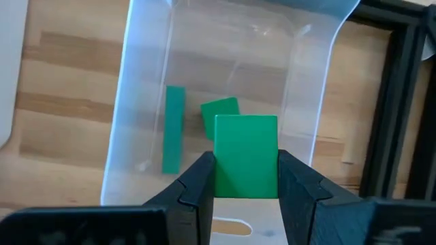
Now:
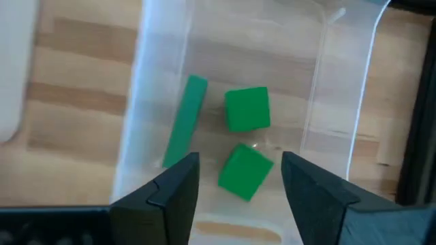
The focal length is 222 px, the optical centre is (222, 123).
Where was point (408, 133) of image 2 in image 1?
[369, 134]
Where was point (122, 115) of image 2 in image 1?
[109, 122]
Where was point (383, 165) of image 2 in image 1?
[348, 164]
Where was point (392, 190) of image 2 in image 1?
[356, 186]
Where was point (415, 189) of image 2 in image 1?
[375, 184]
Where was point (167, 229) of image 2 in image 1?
on the gripper
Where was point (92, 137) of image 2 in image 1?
[81, 143]
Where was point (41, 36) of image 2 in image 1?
[27, 49]
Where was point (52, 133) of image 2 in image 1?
[43, 139]
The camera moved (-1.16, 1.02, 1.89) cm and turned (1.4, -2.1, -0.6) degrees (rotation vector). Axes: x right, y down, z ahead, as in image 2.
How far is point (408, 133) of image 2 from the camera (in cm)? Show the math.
Same point in image 1: (369, 134)
Lens distortion: small
Corrected for the turn = (369, 134) rotated by (-1.4, 2.1, 0.6) degrees = (381, 141)
Shift in x = 381 - 408 = -27 px
Pixels from centre = 381 - 222 = 159 px
Depth = (focal length · move right - pixels from centre · move ahead) / shift = (222 · (-1.16) - 159 · 1.89) / (-27) = (-257.52 - 300.51) / (-27) = -558.03 / (-27) = 20.7 cm
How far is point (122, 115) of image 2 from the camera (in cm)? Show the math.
Same point in image 1: (109, 122)
Lens distortion: small
Corrected for the turn = (109, 122) rotated by (-1.4, 2.1, 0.6) degrees = (119, 126)
Shift in y = 126 - 115 = 11 px
Pixels from centre = 126 - 123 = 3 px
Depth = (focal length · move down - pixels from centre · move ahead) / shift = (222 · 1.02 - 3 · 1.89) / 11 = (226.44 - 5.67) / 11 = 220.77 / 11 = 20.1 cm
